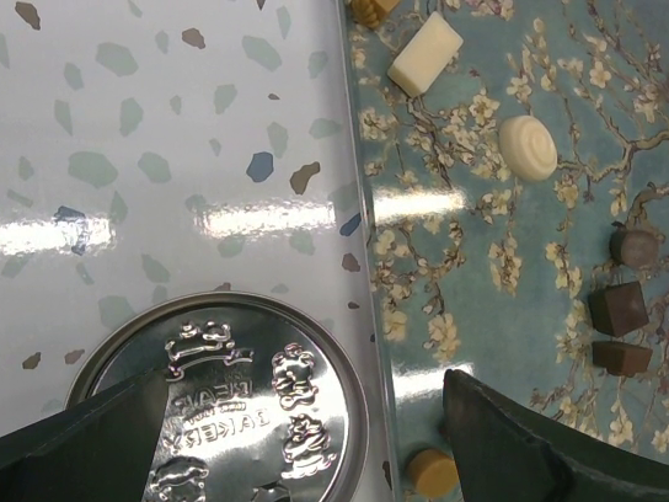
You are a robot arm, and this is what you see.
Once the photo is flipped top to bottom, which side of the frame holds the cream round at (529,148), right or left?
a: left
b: right
b
In pixel coordinates, is x of the tan round at (432,470) minus x of the embossed silver lid negative or positive?
a: negative
b: positive
b
For someone standing behind the camera and facing the same way, is the cream round at (529,148) to their right or left of the embossed silver lid?
a: left
b: right
b
After applying np.flipud to the image, which would appear lower, the tan round at (432,470) or the cream round at (529,148)?
a: the cream round
b: the tan round
a
